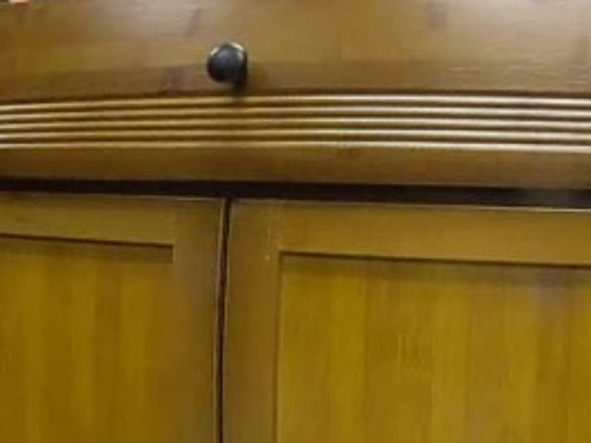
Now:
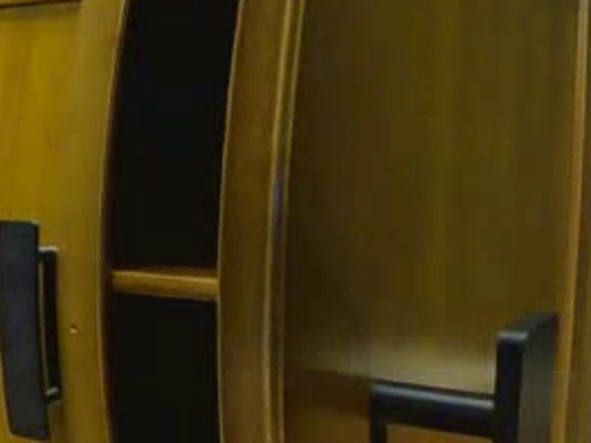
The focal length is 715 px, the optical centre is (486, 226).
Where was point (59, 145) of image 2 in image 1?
[165, 393]
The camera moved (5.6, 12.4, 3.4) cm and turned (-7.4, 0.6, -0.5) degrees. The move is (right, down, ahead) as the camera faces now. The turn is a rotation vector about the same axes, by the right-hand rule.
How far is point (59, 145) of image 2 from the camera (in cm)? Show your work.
In image 1: (165, 393)
Lens distortion: too large to triangulate
Depth by eye ≈ 39.2 cm
